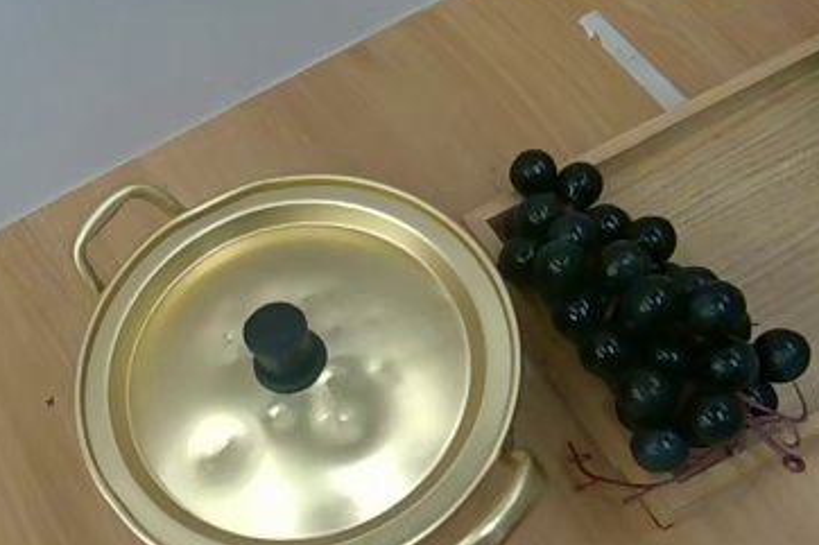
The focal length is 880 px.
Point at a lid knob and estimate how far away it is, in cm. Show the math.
Position in the image: (288, 351)
Opposite edges: (271, 303), (300, 390)
Size in the image = √((300 - 271)² + (390 - 303)²) = 92 px
Physical size ≈ 3.4 cm
Depth = focal length × physical size / size in the image = 880 × 3.4 / 92 = 32.5 cm
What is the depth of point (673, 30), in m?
0.452
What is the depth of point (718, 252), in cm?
38.8
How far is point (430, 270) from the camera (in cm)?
34.2
